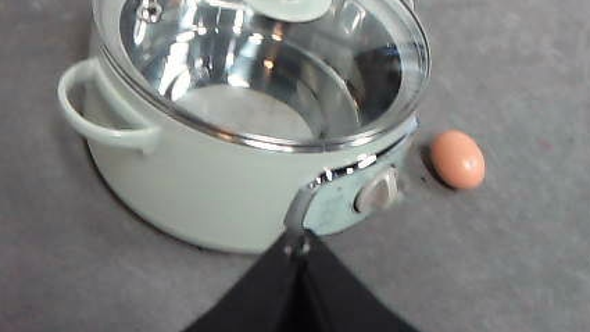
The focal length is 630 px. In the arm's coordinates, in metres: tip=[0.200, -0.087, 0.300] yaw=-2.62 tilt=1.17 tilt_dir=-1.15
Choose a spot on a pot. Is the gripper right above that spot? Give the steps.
Pot: at (218, 164)
Spot straight below the gripper: below the picture
Offset right in the picture ≈ -0.008 m
Offset up in the picture ≈ 0.172 m
Picture right, in the arm's axes = (cos(yaw), sin(yaw)) = (cos(-2.62), sin(-2.62)) = (-0.867, -0.498)
Picture up, in the arm's axes = (-sin(yaw), cos(yaw)) = (0.498, -0.867)
Move = offset right * picture right + offset up * picture up = -0.008 * (-0.867, -0.498) + 0.172 * (0.498, -0.867) = (0.093, -0.145) m
Goal = tip + move = (0.200, -0.087) + (0.093, -0.145) = (0.293, -0.232) m
Length of the move = sqrt(0.093^2 + (-0.145)^2) = 0.172 m
Lined up (within 0.02 m)? 0.172 >= 0.02, so no
